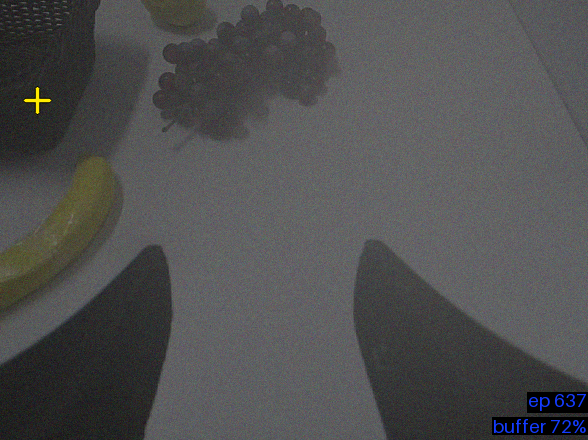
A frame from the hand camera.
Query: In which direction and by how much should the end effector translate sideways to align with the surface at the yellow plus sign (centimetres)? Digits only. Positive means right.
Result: -16.7
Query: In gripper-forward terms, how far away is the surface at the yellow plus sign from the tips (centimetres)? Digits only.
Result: 27.2
